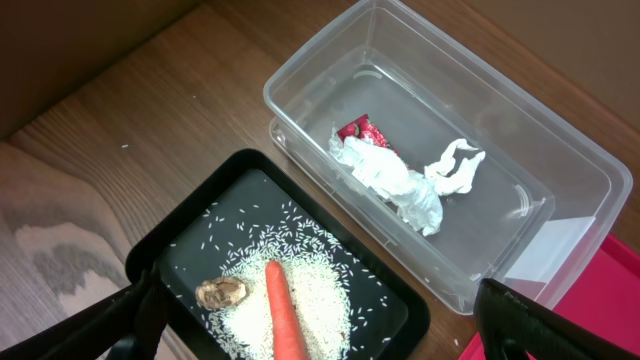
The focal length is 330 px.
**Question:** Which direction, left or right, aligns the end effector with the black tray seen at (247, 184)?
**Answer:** left

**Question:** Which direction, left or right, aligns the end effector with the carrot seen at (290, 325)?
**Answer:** left

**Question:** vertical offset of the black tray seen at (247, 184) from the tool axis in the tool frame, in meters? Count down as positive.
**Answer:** +0.104

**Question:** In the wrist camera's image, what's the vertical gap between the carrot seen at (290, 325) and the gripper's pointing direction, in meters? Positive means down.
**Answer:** +0.199

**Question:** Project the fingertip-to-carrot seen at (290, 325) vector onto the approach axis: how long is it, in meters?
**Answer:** 0.155

